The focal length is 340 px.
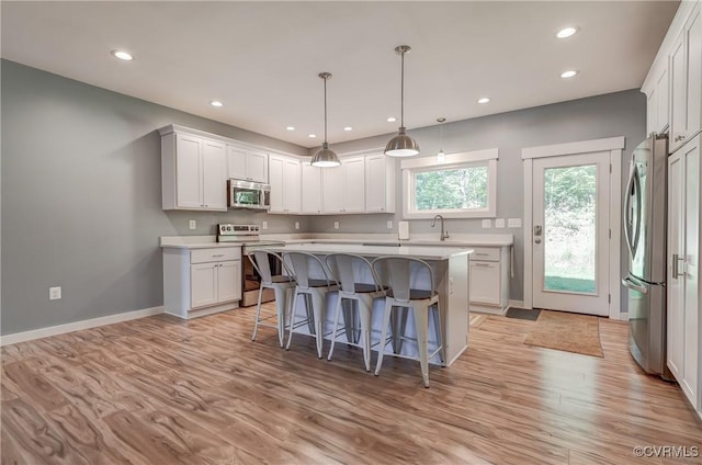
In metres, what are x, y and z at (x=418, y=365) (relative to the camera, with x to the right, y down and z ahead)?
(0.55, 1.08, 2.76)

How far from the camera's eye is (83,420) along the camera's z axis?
1984 millimetres

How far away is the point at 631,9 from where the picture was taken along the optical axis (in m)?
2.46

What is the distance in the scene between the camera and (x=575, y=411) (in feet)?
6.72

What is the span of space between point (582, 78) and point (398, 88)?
6.36 ft

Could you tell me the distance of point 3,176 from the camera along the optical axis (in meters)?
3.20

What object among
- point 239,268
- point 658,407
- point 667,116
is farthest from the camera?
point 239,268

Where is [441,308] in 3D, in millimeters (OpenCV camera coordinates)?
(715, 602, 2680)

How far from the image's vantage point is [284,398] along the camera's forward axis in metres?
2.22

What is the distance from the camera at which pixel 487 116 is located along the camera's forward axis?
4.79m

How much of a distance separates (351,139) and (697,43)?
466 centimetres

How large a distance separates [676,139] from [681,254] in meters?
0.77

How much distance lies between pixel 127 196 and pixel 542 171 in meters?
5.23

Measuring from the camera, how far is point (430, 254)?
2.51 m

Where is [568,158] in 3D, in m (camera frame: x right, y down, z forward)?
(2.74, -0.93, 4.28)

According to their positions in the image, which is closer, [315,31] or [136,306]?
[315,31]

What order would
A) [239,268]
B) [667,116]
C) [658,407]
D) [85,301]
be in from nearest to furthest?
1. [658,407]
2. [667,116]
3. [85,301]
4. [239,268]

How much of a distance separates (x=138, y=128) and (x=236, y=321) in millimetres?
2666

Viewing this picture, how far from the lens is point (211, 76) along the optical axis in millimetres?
3537

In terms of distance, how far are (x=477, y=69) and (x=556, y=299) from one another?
3037mm

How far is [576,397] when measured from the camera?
222cm

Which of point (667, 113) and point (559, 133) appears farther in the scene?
point (559, 133)
